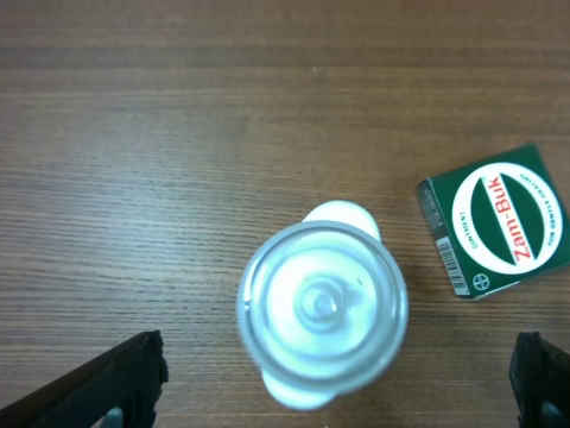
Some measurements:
- A card covers exactly one half of the image, left or right. Which half must it be if the green box at (504, 233) is showing?
(A) left
(B) right
- A
- If this photo were cropped to just its left half, would most of the green box at (504, 233) survive the crop?
(A) no
(B) yes
- A
